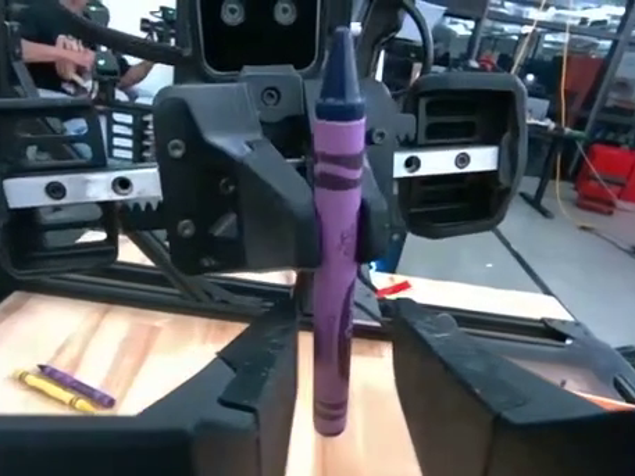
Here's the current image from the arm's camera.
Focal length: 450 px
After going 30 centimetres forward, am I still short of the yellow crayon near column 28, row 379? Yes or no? No.
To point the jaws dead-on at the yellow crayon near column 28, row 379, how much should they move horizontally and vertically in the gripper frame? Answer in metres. You'd move 0.276 metres to the left and 0.208 metres down.
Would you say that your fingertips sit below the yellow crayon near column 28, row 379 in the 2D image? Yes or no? No.
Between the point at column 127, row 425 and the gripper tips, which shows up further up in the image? In the image, the gripper tips appear further up.
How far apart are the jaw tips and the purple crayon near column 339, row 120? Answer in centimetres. roughly 5.1 centimetres
